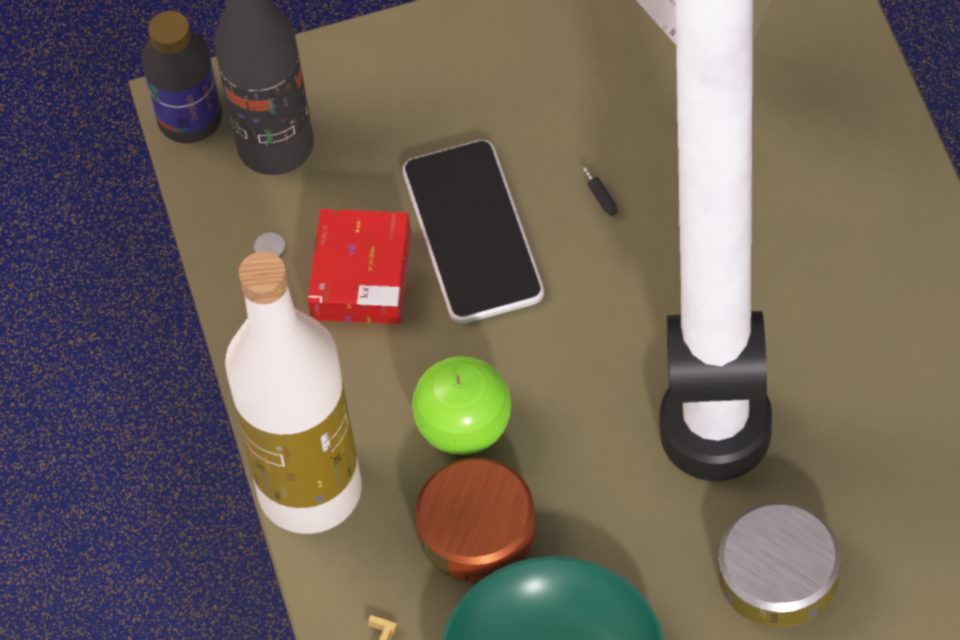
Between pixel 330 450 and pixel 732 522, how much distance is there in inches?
11.35

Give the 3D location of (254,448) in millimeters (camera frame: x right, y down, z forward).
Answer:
(-156, 89, 2267)

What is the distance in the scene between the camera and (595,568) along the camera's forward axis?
7.532 feet

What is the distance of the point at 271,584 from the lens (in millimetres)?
3267

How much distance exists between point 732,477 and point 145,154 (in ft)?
4.373

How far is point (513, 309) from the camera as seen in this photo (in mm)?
2440

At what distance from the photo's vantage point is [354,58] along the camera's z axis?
2.566 m

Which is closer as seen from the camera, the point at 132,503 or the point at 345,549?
the point at 345,549

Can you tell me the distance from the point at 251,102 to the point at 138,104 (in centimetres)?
15.8

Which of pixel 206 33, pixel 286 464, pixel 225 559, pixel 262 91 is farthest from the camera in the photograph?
pixel 206 33

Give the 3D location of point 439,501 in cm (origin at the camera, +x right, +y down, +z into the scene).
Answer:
(-2.9, 12.9, 232.5)

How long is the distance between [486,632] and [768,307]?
33.7 centimetres

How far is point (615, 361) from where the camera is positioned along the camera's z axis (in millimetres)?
2415

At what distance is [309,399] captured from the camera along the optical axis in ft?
7.214

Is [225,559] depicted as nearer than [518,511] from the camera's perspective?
No

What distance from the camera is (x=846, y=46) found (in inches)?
100.21

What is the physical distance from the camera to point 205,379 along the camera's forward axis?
339.0cm
